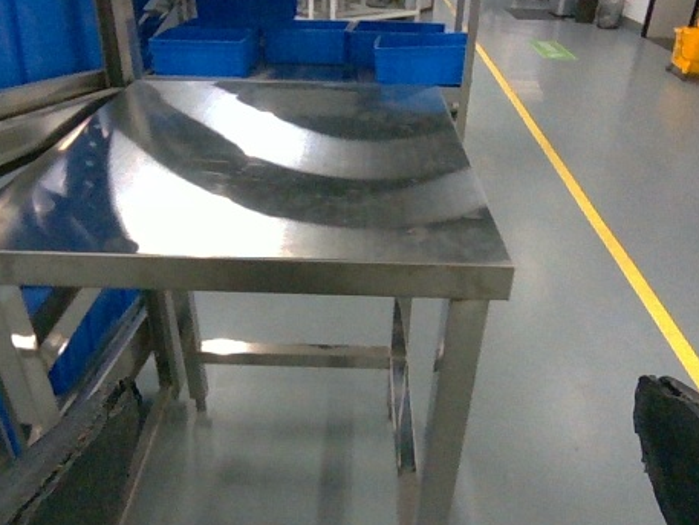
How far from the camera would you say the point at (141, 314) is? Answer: 1.360 meters.
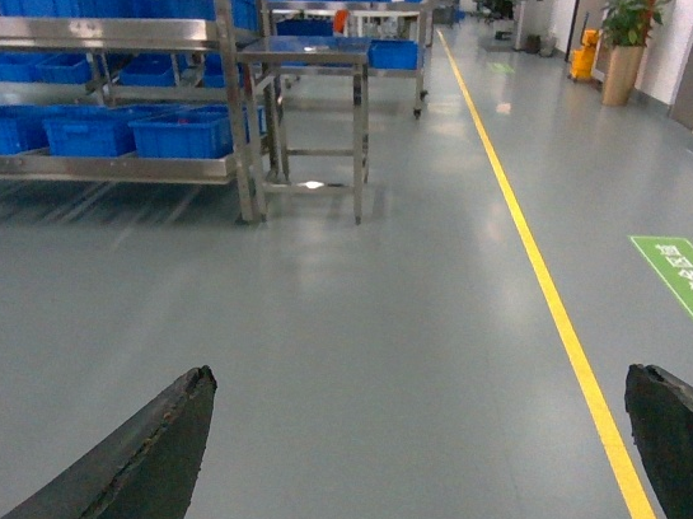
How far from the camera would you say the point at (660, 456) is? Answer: 0.086 meters.
